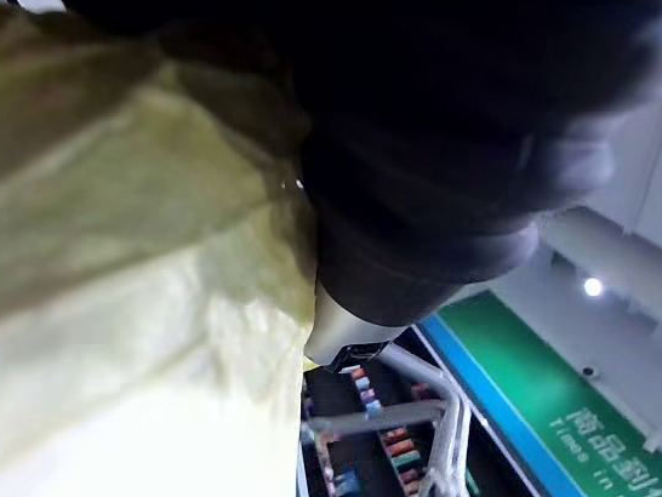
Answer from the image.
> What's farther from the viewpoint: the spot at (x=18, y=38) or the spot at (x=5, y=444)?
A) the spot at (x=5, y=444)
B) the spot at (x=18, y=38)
B) the spot at (x=18, y=38)
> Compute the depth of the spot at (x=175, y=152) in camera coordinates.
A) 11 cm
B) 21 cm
A) 11 cm
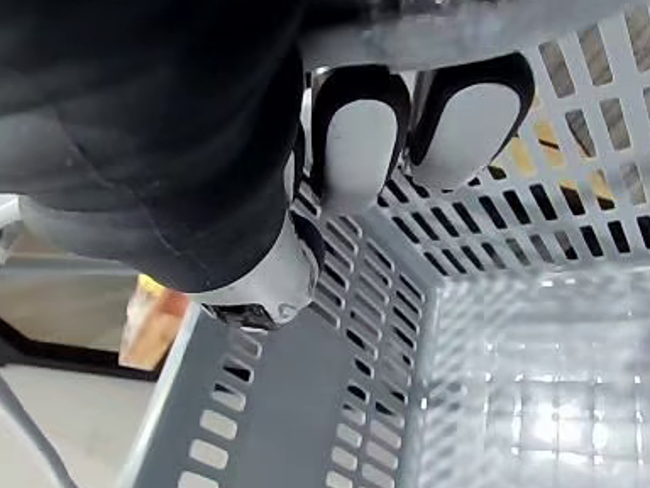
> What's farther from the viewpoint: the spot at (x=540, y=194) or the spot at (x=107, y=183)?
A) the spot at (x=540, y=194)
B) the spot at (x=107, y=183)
A) the spot at (x=540, y=194)
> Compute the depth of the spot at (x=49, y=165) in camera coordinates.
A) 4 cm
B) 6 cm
B) 6 cm
